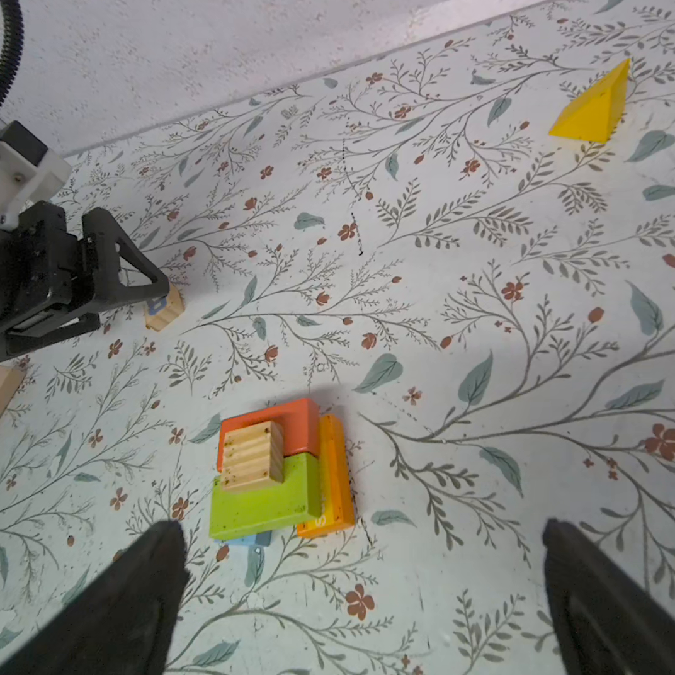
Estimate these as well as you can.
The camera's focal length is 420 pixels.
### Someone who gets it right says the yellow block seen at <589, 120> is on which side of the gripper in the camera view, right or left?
right

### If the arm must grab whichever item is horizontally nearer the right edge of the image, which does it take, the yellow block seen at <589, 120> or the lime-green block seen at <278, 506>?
the yellow block

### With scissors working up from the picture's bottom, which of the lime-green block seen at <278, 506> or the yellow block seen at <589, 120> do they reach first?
the lime-green block

